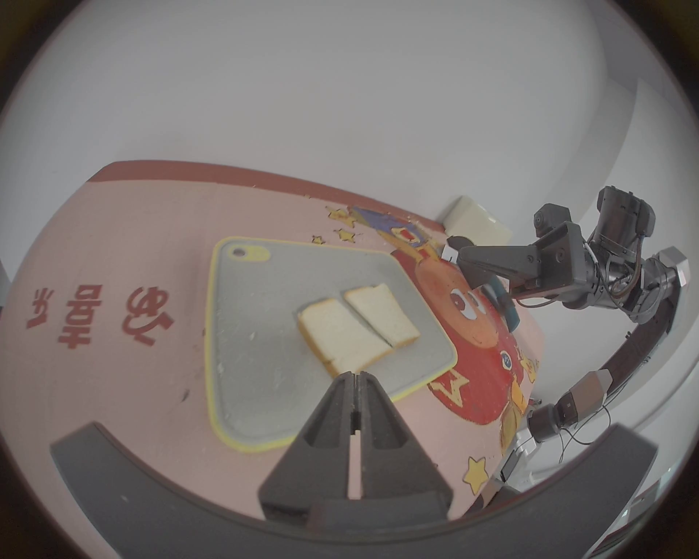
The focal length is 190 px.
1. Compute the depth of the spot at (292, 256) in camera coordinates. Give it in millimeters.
214
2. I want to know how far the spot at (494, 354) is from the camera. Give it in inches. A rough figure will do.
10
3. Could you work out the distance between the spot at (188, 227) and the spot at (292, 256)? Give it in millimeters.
132
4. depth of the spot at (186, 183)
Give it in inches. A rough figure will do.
9
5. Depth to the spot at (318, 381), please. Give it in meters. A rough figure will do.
0.13
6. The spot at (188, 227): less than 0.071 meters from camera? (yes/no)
No.
